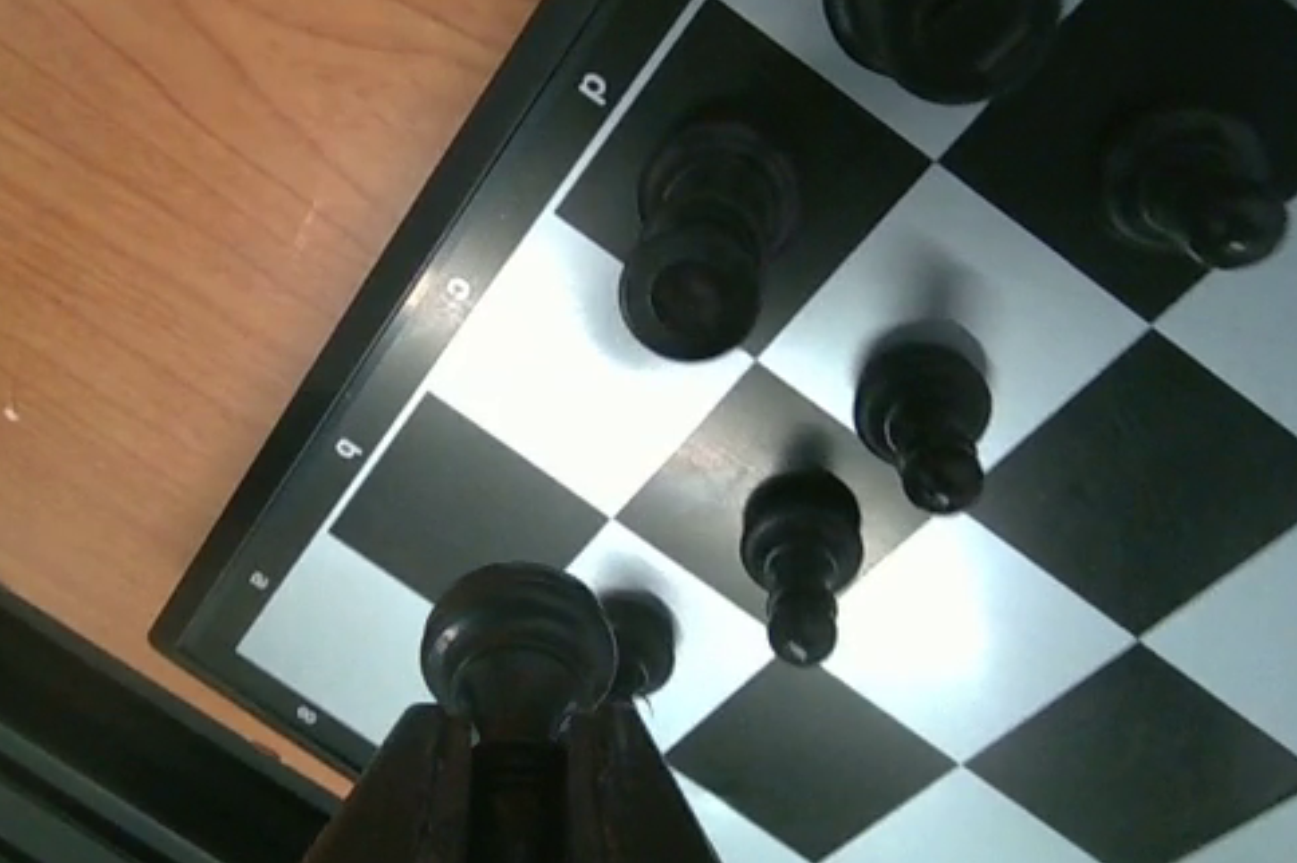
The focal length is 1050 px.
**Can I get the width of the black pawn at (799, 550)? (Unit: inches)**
The physical width of the black pawn at (799, 550) comes out to 0.6 in.

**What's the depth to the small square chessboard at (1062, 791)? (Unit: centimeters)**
The depth of the small square chessboard at (1062, 791) is 14.9 cm.

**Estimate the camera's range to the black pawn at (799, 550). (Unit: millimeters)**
The camera is separated from the black pawn at (799, 550) by 132 mm.

